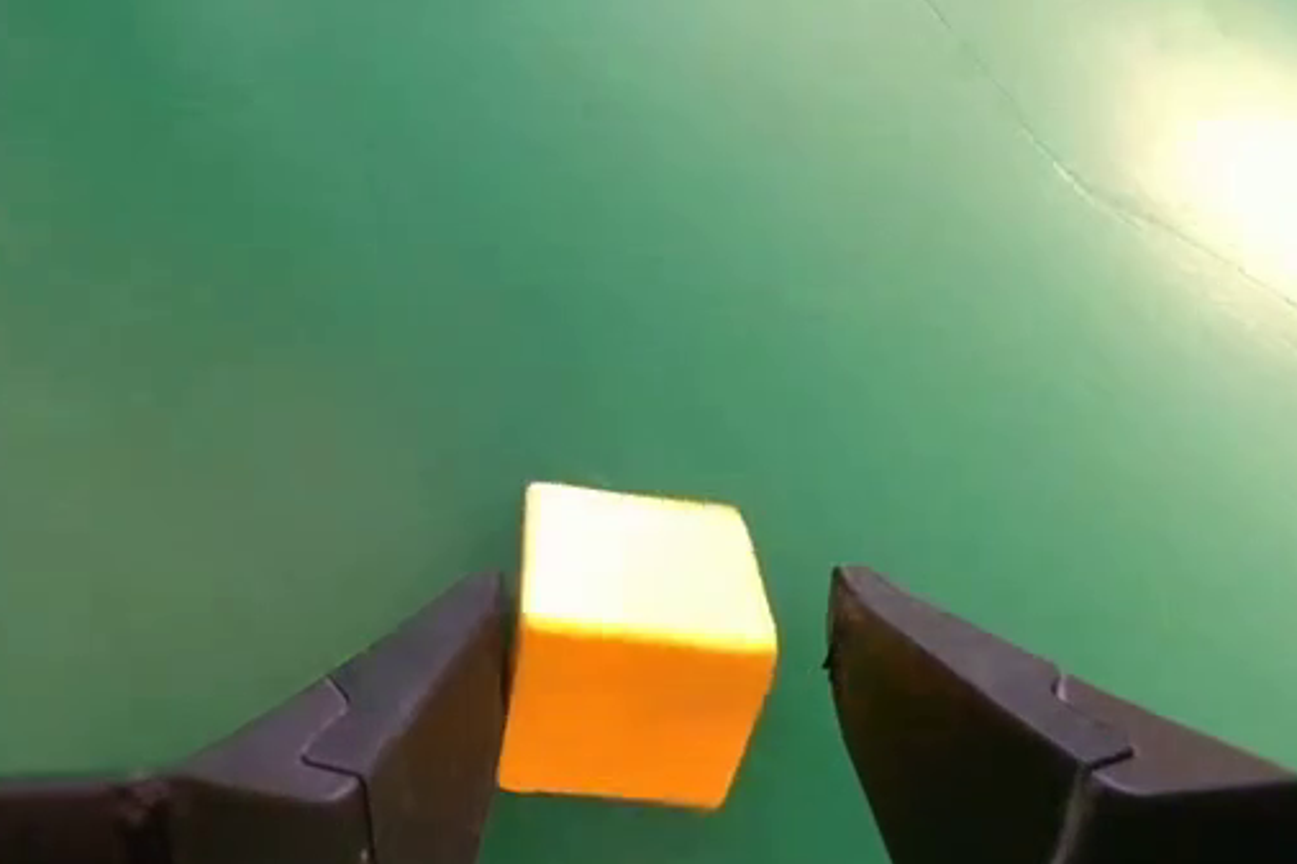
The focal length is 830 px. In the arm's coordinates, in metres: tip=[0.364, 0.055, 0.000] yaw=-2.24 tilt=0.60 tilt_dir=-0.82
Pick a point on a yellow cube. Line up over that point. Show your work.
Yellow cube: pixel (634, 639)
Spot straight below the gripper: (676, 601)
Gap right in the picture ~ -0.008 m
Gap up in the picture ~ -0.005 m
Picture right, in the arm's axes = (cos(yaw), sin(yaw)) = (cos(-2.24), sin(-2.24)) = (-0.620, -0.784)
Picture up, in the arm's axes = (-sin(yaw), cos(yaw)) = (0.784, -0.620)
Move = gap right * picture right + gap up * picture up = -0.008 * (-0.620, -0.784) + (-0.005) * (0.784, -0.620) = (0.001, 0.009) m
New position = tip + move = (0.364, 0.055) + (0.001, 0.009) = (0.365, 0.064) m
Distance to move = sqrt(0.001**2 + 0.009**2) = 0.009 m
Lined up to begin with (within 0.02 m)? 0.009 < 0.02, so yes
